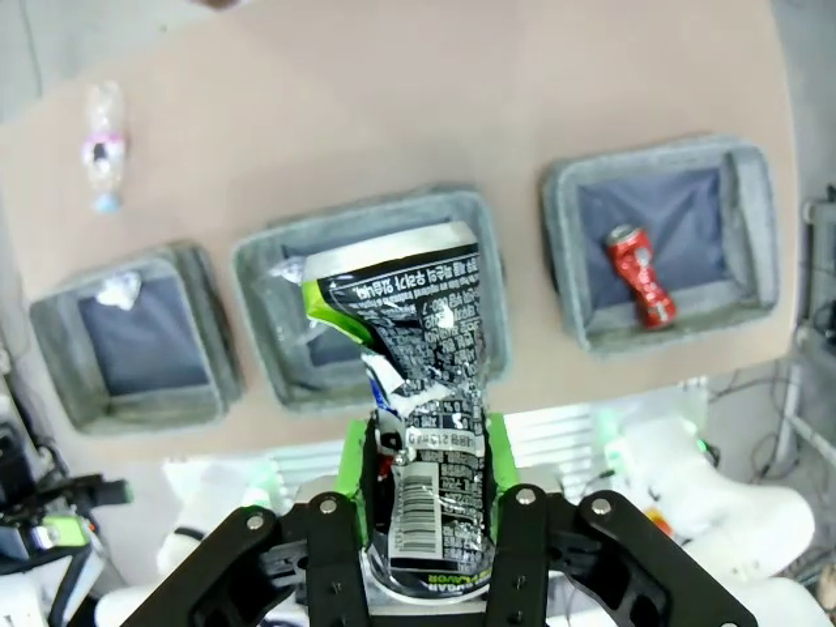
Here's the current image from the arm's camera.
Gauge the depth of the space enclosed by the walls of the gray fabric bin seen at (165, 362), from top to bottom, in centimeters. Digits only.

7.9

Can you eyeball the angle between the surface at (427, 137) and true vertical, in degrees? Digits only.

90

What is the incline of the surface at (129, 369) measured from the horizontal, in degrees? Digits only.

0

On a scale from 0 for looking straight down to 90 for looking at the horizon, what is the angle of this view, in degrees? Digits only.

17

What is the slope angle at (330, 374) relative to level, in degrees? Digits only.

10

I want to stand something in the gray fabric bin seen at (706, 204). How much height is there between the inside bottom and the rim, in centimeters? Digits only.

7.3

